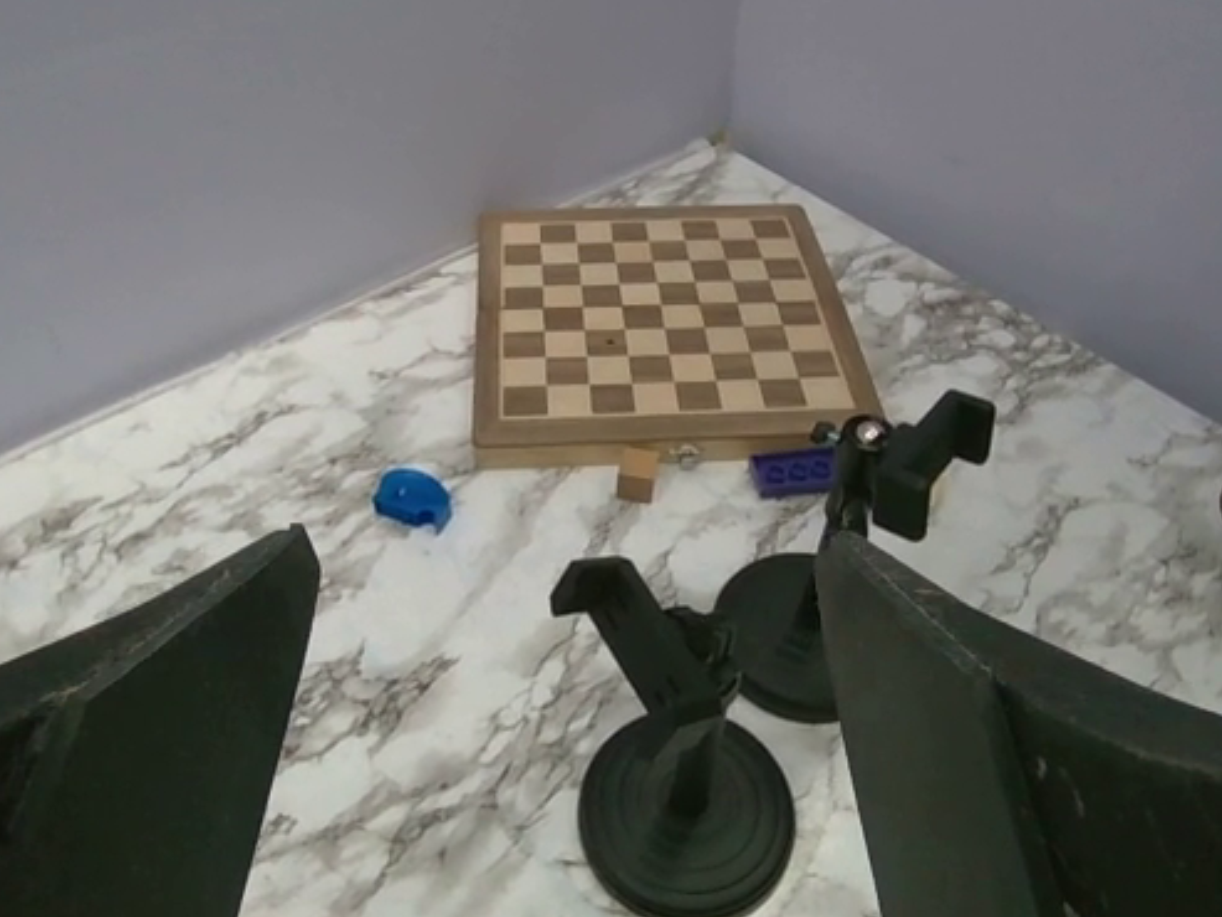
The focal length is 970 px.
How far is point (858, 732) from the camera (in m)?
0.13
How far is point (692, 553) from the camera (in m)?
0.63
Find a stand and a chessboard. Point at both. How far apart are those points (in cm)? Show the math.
Stand: at (685, 801), depth ~ 48.4 cm
Chessboard: at (675, 330), depth ~ 74.5 cm
Gap in the image plane ~ 26.3 cm
Depth gap = 74.5 - 48.4 = 26.1 cm
Distance = sqrt(gap in the image plane**2 + depth gap**2) = sqrt(26.3**2 + 26.1**2) = 37.1 cm
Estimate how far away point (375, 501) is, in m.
0.63
